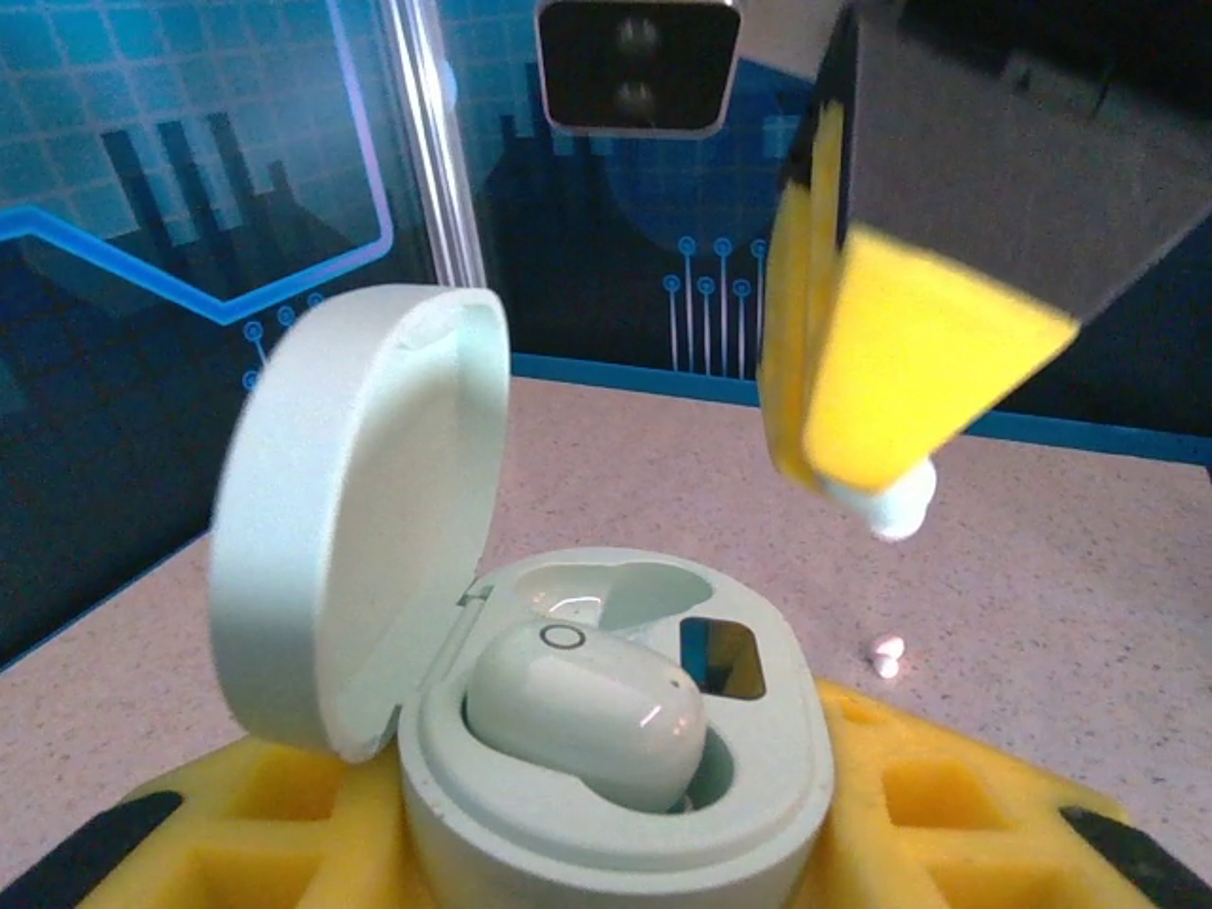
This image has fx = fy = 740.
The real-world width of the seated earbud at (578, 711) is close to 12 millimeters.
The maximum extent of the seated earbud at (578, 711) is roughly 20 millimeters.
The seated earbud at (578, 711) and the charging case at (588, 828) sit about 9 millimeters from each other.
In this image, the depth of the charging case at (588, 828) is roughly 52 millimeters.
